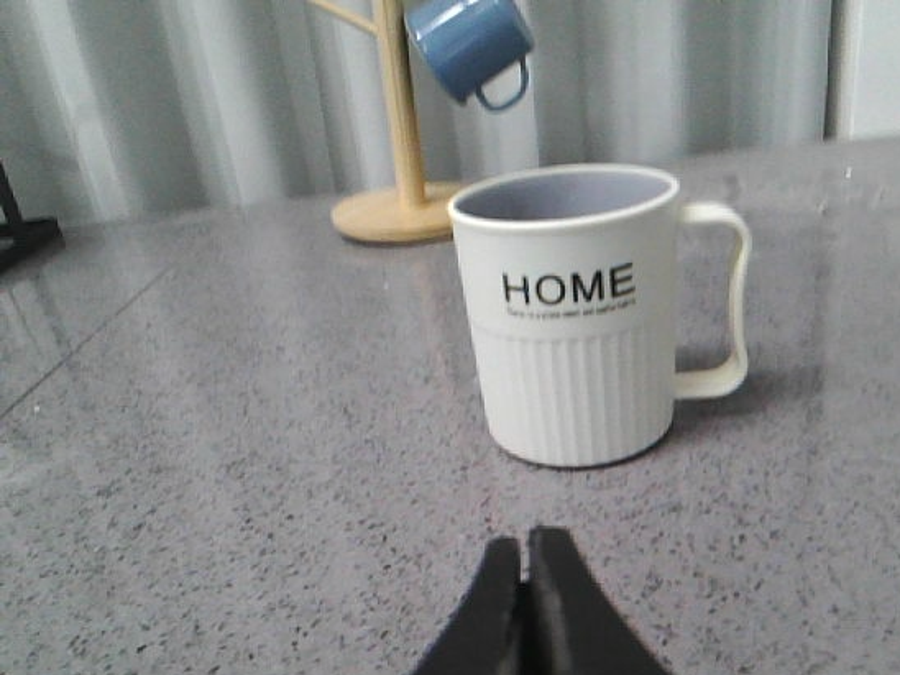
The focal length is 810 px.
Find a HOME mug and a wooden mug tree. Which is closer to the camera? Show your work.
HOME mug: pixel (570, 322), depth ≈ 27.2 cm
Wooden mug tree: pixel (394, 199), depth ≈ 65.5 cm
Depths: 27.2 < 65.5
Closer: HOME mug
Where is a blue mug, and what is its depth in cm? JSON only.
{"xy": [472, 51], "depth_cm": 55.5}
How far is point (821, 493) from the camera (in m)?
0.275
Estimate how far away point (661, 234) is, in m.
0.271
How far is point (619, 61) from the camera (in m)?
0.747
